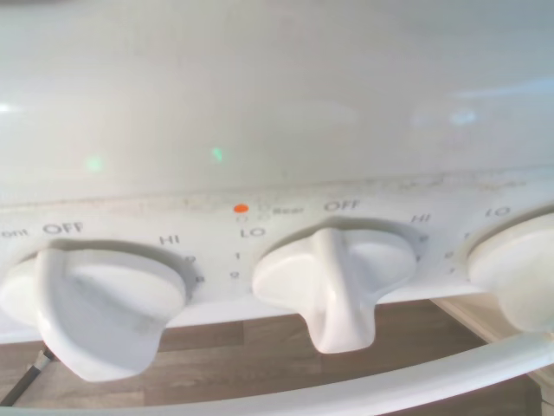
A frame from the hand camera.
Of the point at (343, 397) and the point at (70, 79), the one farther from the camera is the point at (343, 397).
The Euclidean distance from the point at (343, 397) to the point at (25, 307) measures 0.154 meters.
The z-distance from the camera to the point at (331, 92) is 0.104 meters.
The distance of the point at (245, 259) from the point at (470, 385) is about 0.150 meters.
